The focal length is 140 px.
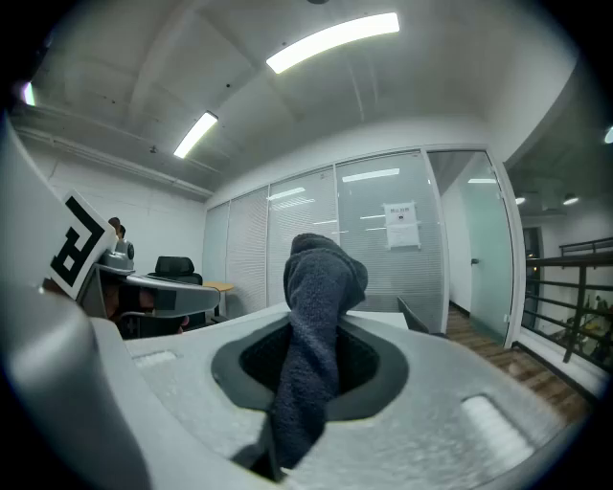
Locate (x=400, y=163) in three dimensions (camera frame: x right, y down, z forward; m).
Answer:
(1.144, -0.968, 1.480)

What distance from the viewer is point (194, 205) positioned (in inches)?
133.65

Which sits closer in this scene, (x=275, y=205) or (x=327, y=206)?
(x=327, y=206)

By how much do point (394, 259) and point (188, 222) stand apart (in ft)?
14.783

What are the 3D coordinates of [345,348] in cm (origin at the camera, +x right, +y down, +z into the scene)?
(2.1, 6.1, 7.0)

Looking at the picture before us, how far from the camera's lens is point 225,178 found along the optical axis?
3369 millimetres

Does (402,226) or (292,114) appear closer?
(402,226)

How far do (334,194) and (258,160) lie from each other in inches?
81.07

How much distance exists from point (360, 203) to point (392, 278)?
3.077 ft

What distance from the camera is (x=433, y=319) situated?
112.5 cm

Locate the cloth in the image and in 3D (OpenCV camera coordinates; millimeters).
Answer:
(315, 334), at (4, 53, 74)

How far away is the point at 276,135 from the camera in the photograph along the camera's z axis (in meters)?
2.671

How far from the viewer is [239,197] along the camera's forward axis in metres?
2.884

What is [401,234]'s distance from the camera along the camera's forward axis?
4.597 feet

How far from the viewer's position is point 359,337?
0.062 meters

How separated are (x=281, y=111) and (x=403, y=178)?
258.5 cm

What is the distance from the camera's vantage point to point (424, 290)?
1222mm

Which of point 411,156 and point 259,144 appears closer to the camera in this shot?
point 411,156
